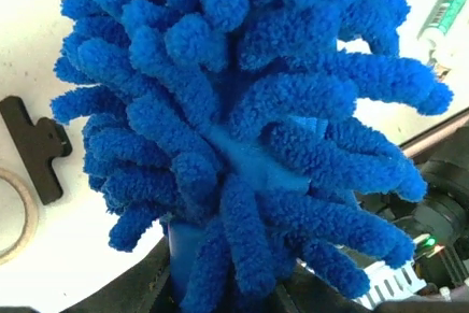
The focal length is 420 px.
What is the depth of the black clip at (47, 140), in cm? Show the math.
Real span: about 4.5 cm
Endpoints: (19, 154), (65, 133)
Span in pixels = sqrt((65 - 19)^2 + (154 - 133)^2) = 51 px
Depth = focal length * real span / span in pixels = 420 * 4.5 / 51 = 37.1 cm
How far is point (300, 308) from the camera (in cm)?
8.0
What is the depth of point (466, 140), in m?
0.295
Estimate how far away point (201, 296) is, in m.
0.094
